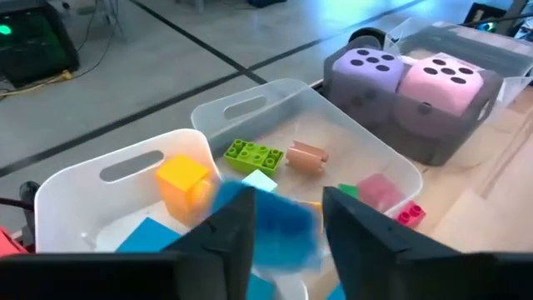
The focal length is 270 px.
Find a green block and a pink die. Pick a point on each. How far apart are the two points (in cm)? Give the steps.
Green block: at (251, 157), depth ≈ 31.5 cm
Pink die: at (441, 83), depth ≈ 31.8 cm
Gap in the image plane ≈ 24.2 cm
Depth gap = 31.8 − 31.5 = 0.3 cm
Distance = √(gap in the image plane² + depth gap²) = √(24.2² + 0.3²) = 24.2 cm
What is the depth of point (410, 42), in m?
0.550
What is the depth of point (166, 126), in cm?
173.4
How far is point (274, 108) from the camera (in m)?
0.355
